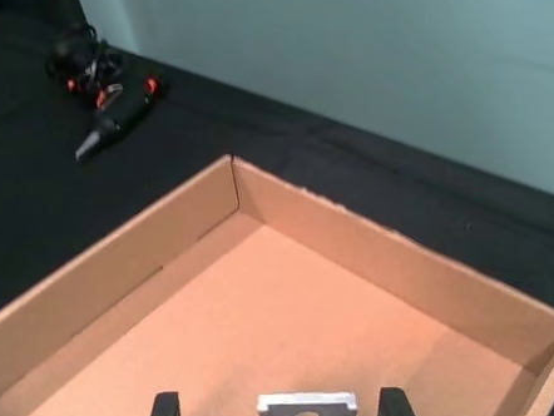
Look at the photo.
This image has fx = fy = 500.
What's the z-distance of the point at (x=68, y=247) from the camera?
30.5 centimeters
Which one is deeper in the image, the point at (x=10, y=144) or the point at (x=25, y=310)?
the point at (x=10, y=144)
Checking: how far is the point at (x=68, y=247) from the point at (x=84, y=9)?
74.9 centimeters
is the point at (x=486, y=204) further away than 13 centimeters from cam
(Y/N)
Y
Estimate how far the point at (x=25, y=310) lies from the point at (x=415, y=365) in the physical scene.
18.5 centimeters
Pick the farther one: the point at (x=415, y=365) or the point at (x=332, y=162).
the point at (x=332, y=162)
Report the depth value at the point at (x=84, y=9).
90.4 centimeters
